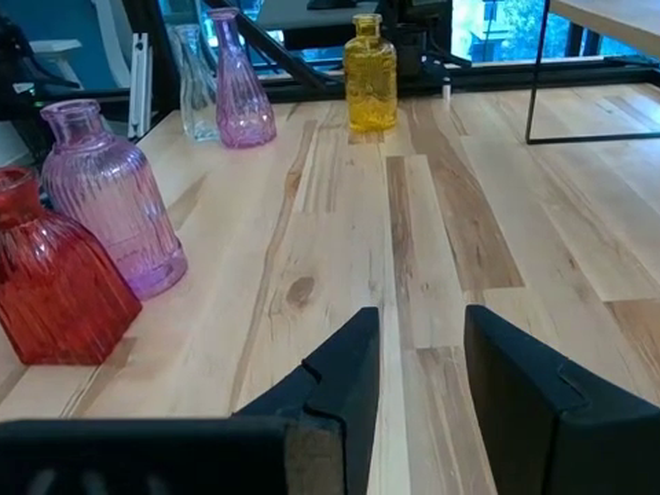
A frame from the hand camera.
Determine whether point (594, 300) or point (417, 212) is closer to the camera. point (594, 300)
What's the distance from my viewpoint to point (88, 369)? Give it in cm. about 28.0 cm
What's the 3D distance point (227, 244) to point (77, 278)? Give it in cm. about 12.5 cm
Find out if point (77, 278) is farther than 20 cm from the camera yep
